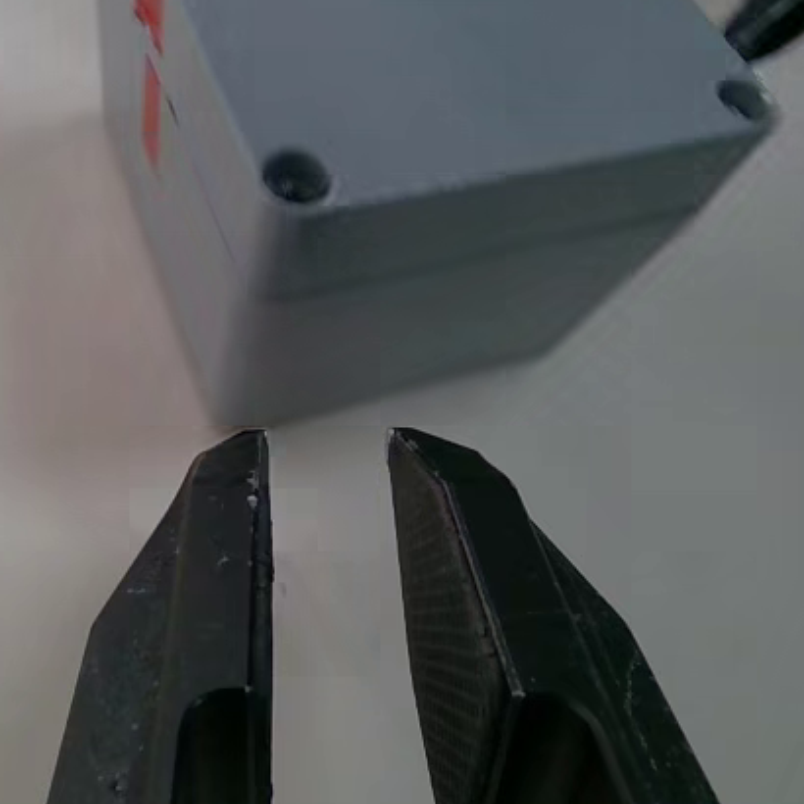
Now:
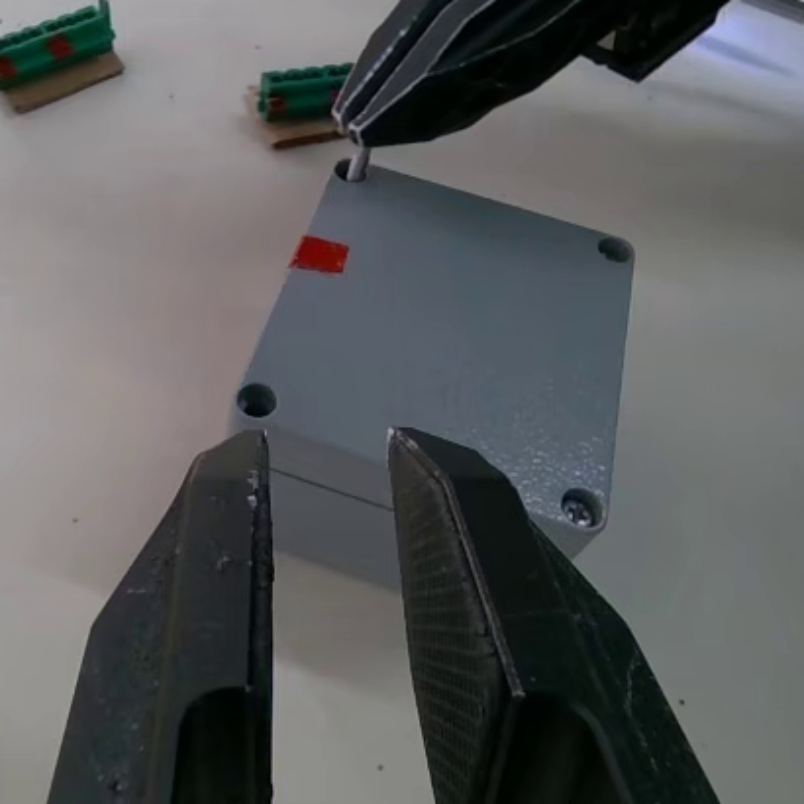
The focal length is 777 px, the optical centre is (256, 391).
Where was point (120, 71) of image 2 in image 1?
out of view
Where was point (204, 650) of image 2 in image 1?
on the gripper
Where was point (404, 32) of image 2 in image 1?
out of view
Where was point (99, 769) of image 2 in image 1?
on the gripper
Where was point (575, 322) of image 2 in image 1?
[602, 0]
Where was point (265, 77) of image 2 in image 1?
out of view
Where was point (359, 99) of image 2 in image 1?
out of view
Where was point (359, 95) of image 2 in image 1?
out of view
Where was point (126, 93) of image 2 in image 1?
out of view
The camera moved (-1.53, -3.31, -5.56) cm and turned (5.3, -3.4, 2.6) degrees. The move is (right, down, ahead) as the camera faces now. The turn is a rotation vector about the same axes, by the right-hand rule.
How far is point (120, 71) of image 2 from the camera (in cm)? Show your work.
Match in image 1: out of view, so can't triangulate
Depth by eye ≈ 27.9 cm
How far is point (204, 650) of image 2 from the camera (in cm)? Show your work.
Match in image 1: it moves with the camera, so can't triangulate
Depth by eye ≈ 6.0 cm
